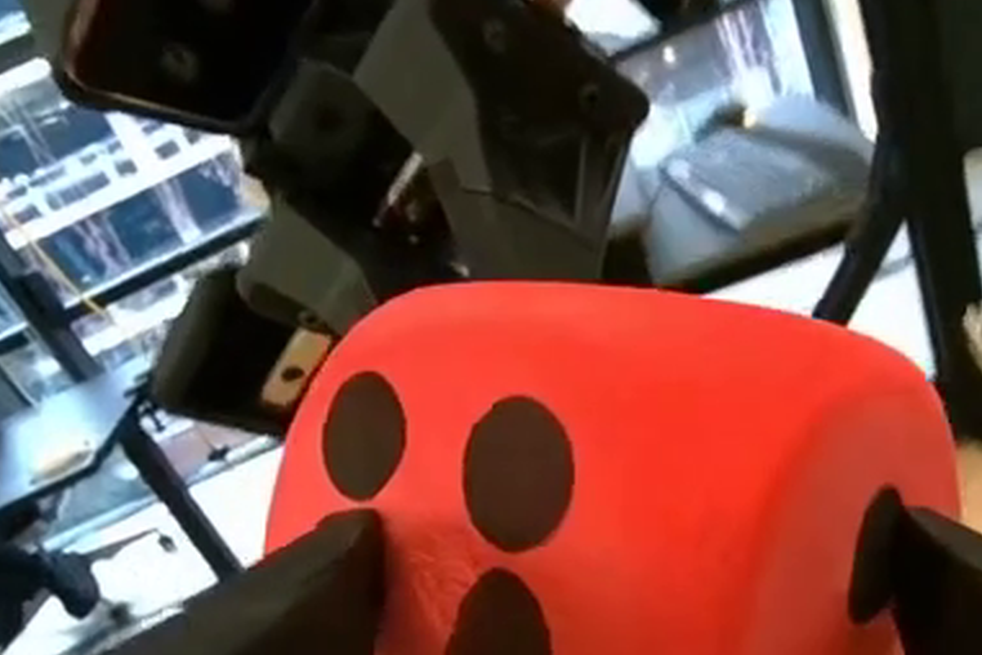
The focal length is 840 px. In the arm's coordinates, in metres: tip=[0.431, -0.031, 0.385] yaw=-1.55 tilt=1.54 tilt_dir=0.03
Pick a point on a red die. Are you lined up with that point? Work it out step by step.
Red die: pixel (612, 522)
Spot straight below the gripper: (618, 544)
Offset right in the image ~ 0.004 m
Offset up in the image ~ -0.018 m (measured in the arm's xy plane; from this camera angle, the point appears above the landing spot)
Image right, in the arm's axes = (cos(yaw), sin(yaw)) = (cos(-1.55), sin(-1.55)) = (0.021, -1.000)
Image up, in the arm's axes = (-sin(yaw), cos(yaw)) = (1.000, 0.021)
Move = offset right * image right + offset up * image up = 0.004 * (0.021, -1.000) + (-0.018) * (1.000, 0.021) = (-0.018, -0.004) m
Goal = tip + move = (0.431, -0.031) + (-0.018, -0.004) = (0.413, -0.035) m
Distance to move = sqrt((-0.018)**2 + (-0.004)**2) = 0.018 m
Lined up (within 0.02 m)? 0.018 < 0.02, so yes
